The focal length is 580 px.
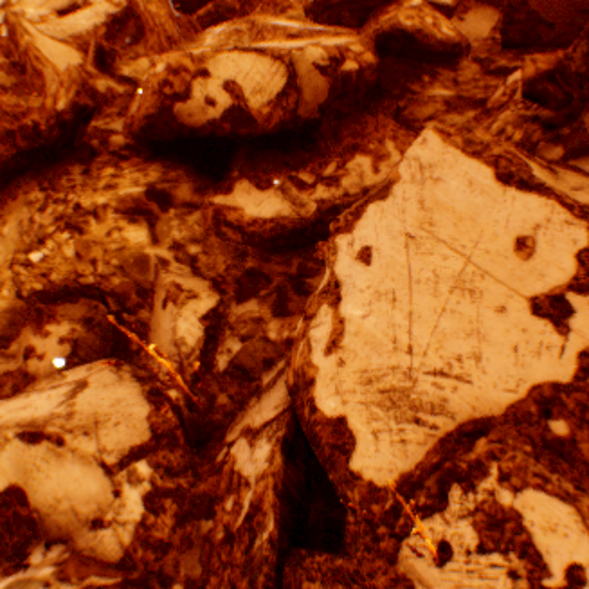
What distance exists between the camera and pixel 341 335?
2.86 meters

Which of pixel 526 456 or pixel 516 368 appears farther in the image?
pixel 516 368

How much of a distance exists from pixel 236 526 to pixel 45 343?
1988 mm

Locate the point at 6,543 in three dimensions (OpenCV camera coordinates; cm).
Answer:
(-135, 117, 285)

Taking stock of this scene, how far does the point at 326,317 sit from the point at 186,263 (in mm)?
1345

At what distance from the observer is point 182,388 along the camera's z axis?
3.32 m

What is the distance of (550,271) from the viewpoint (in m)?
2.59

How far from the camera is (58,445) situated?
2941mm

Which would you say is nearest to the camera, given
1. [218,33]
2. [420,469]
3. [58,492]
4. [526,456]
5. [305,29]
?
[526,456]

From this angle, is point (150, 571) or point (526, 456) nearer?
point (526, 456)

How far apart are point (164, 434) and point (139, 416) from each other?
0.17m

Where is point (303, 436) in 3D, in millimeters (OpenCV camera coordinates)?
(53, 721, 2992)

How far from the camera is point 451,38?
5042 mm

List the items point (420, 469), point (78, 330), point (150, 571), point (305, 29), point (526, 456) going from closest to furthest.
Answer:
point (526, 456) < point (420, 469) < point (150, 571) < point (78, 330) < point (305, 29)

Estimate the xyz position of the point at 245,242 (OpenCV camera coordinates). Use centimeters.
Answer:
(-33, -37, 397)

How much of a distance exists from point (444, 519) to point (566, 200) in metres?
1.56

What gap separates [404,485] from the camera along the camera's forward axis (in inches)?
98.9

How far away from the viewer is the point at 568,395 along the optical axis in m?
2.40

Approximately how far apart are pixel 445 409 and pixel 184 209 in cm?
240

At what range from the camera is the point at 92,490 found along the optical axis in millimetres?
2893

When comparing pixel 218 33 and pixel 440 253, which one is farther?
pixel 218 33

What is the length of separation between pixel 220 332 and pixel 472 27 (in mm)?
4303

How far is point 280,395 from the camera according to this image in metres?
3.12
